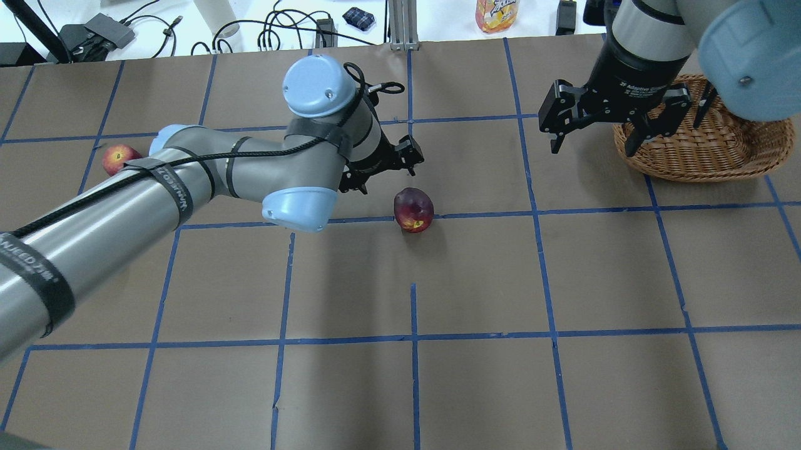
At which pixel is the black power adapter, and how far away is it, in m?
(566, 24), 1.137 m
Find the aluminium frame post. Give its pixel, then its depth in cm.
(403, 34), 102.5 cm
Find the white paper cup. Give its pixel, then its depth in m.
(217, 14), 1.169 m
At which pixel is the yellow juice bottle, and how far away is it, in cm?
(492, 16), 113.9 cm
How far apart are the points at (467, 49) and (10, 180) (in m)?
1.09
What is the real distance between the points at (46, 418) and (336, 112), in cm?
76.5
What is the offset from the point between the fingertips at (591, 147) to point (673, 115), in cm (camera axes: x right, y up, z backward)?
5.3, 2.1, 8.2
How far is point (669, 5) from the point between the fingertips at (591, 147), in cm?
23.0
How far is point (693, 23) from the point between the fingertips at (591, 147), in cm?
27.5
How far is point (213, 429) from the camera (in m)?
0.74
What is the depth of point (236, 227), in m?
0.90
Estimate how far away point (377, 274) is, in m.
0.84
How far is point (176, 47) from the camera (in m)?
1.23
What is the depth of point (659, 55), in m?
0.38
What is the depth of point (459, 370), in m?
0.76
